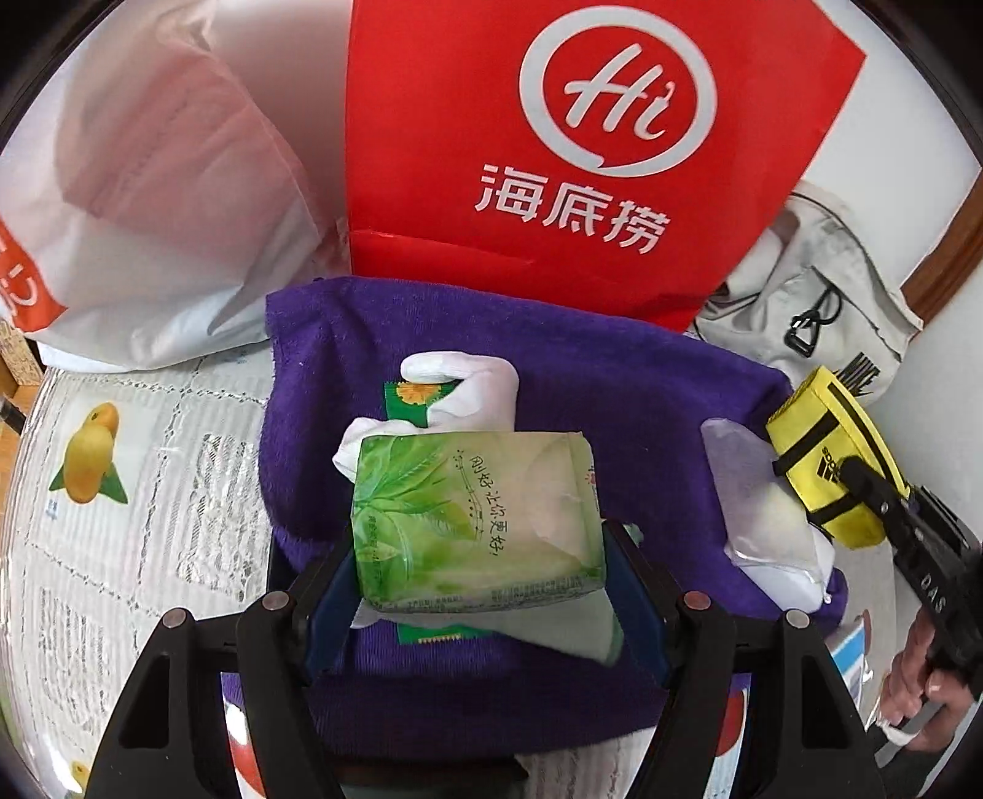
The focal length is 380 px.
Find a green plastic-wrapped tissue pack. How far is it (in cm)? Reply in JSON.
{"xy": [462, 522], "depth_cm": 10.0}
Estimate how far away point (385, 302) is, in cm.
17.8
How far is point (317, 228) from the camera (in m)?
0.177
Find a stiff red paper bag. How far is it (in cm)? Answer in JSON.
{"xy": [571, 153], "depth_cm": 12.9}
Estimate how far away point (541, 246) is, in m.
0.178
